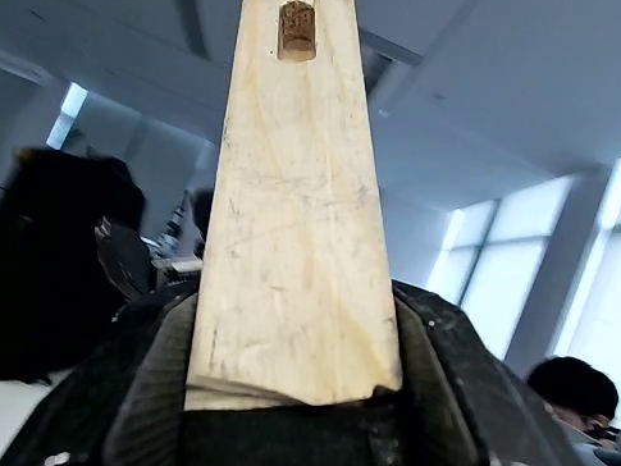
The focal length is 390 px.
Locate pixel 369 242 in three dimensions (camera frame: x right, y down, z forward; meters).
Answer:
(0.013, 0.002, 0.086)

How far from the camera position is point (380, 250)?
85 millimetres

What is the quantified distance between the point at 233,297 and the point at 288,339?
1.5cm

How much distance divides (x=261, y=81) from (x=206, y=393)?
84 millimetres

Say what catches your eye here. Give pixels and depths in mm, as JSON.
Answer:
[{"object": "loose leg", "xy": [300, 200], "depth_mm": 92}]

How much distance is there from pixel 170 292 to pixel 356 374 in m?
0.040

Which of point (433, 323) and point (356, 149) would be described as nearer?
point (433, 323)

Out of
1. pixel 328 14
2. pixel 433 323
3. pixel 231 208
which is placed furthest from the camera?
pixel 328 14

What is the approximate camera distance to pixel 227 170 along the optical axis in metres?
0.097

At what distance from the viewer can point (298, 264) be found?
8.2 centimetres

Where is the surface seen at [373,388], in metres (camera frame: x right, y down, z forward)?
(0.011, 0.028, 0.068)

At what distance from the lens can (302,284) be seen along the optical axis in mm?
79

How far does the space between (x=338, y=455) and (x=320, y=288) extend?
0.102 ft

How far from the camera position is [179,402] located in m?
0.066

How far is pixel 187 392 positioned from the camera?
0.069 metres

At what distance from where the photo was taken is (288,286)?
0.079 meters

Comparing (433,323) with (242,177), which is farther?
(242,177)

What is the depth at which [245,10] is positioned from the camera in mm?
126
